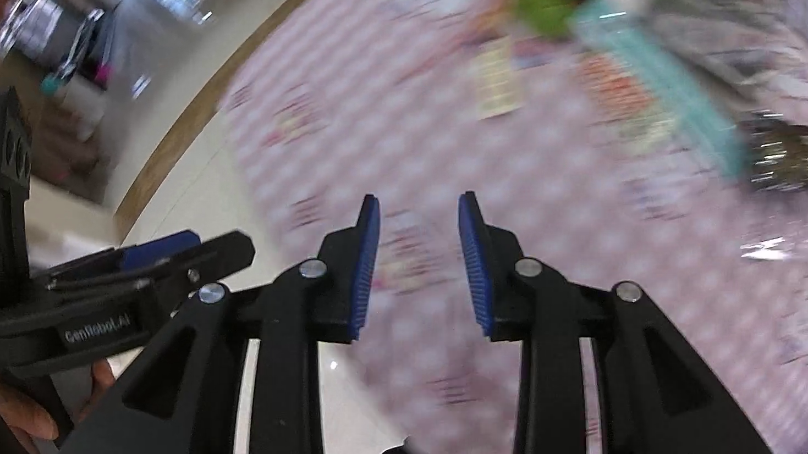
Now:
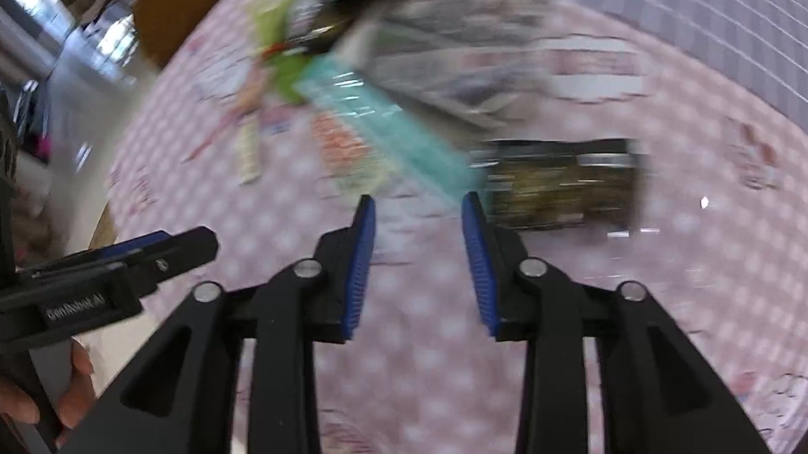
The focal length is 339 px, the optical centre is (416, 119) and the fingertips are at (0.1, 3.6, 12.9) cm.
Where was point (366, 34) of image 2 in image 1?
out of view
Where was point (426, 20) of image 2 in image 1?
out of view
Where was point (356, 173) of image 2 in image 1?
[640, 122]
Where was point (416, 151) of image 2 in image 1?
[695, 108]
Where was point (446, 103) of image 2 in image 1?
[725, 70]
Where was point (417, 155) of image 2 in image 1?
[695, 112]
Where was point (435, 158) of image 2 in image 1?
[709, 117]
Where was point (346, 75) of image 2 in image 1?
[627, 21]
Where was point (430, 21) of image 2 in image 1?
out of view
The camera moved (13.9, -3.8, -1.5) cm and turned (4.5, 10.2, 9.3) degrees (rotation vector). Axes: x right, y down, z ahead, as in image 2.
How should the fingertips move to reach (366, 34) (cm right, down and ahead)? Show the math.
In image 1: out of view, so can't triangulate
Depth by eye ≈ 22.3 cm
Right of the camera ≈ -3.4 cm
Down from the camera ≈ -5.8 cm
From the fingertips = (right, down, depth) - fingertips = (-3.4, -5.8, 22.3) - (0.1, 3.6, 12.9) = (-3.5, -9.4, 9.4) cm
If I closed now, would that point be between the fingertips? no
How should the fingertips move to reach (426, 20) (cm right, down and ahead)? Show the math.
In image 1: out of view, so can't triangulate
Depth by eye ≈ 19.9 cm
Right of the camera ≈ 0.6 cm
Down from the camera ≈ -6.1 cm
From the fingertips = (right, down, depth) - fingertips = (0.6, -6.1, 19.9) - (0.1, 3.6, 12.9) = (0.5, -9.7, 7.0) cm
If I closed now, would that point be between the fingertips? no
